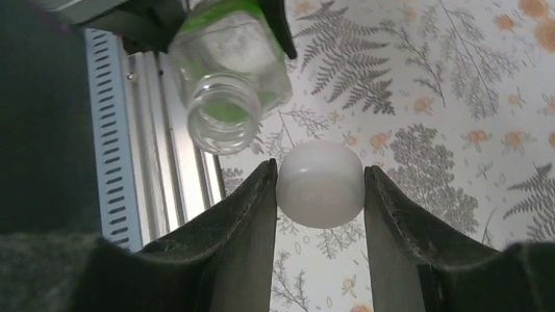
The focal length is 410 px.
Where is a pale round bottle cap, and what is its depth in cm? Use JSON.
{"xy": [321, 183], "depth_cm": 13.5}
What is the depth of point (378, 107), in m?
0.429
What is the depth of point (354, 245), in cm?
38.6
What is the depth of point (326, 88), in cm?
44.2
